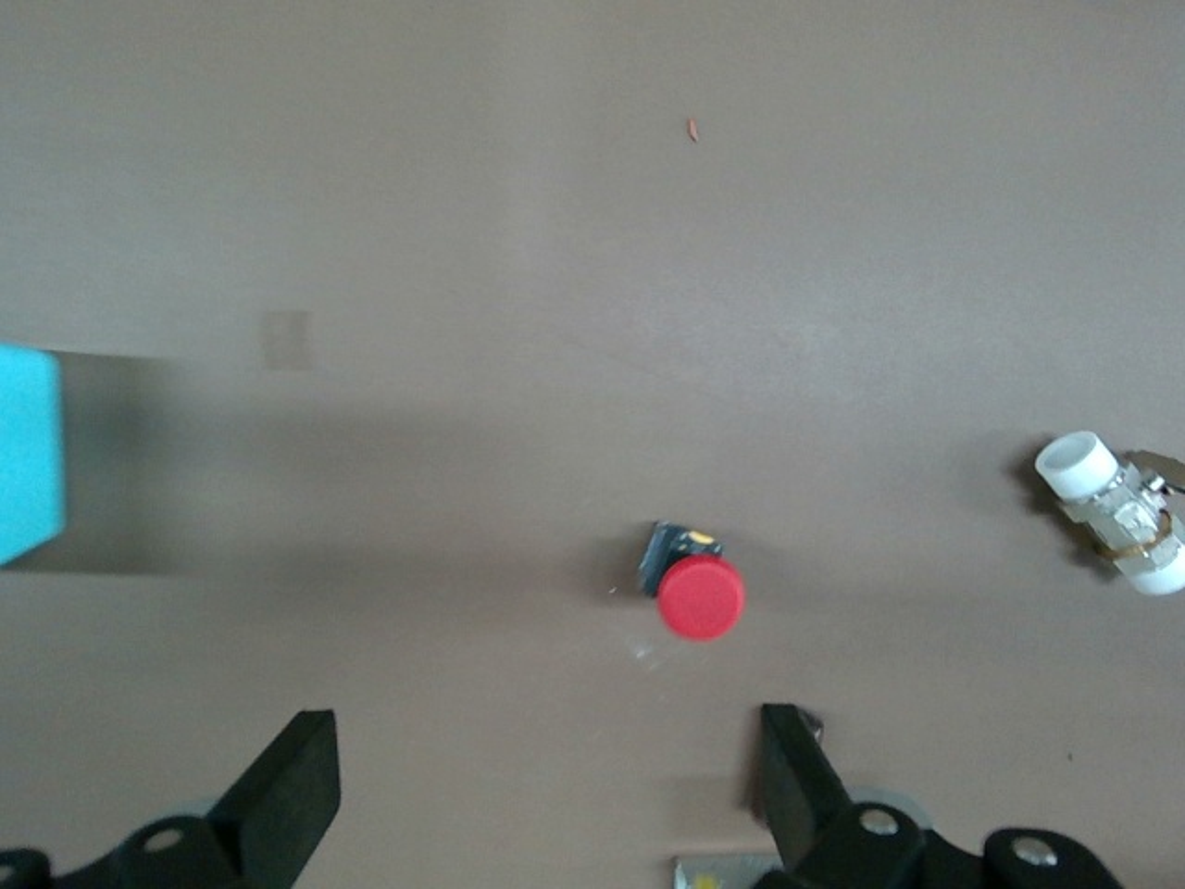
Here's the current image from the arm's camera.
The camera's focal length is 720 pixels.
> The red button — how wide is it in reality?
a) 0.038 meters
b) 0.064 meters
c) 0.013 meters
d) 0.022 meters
a)
